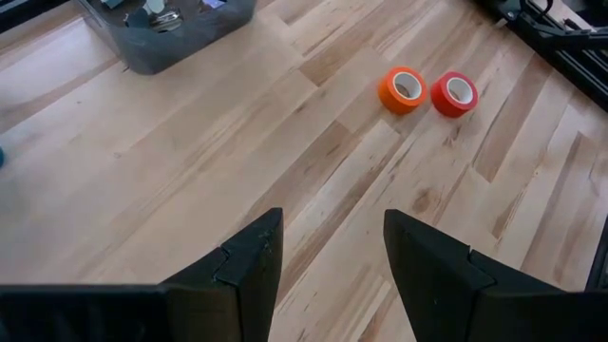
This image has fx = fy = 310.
Looking at the image, how far left or right of the fingertips is the red tape roll seen at x=454, y=95 (centimeters)?
To be in line with the red tape roll seen at x=454, y=95, the fingertips should slide 20.7 centimeters right.
how much further forward from the fingertips to the red tape roll seen at x=454, y=95
Give it in centimeters.
The along-axis distance from the fingertips to the red tape roll seen at x=454, y=95 works out to 36.7 centimeters.
In the wrist-mounted camera's picture, how far above or below the tool's aim does the red tape roll seen at x=454, y=95 appear (centimeters)?
In the tool frame, the red tape roll seen at x=454, y=95's up/down displacement from the approach line is 1.0 centimeters up.
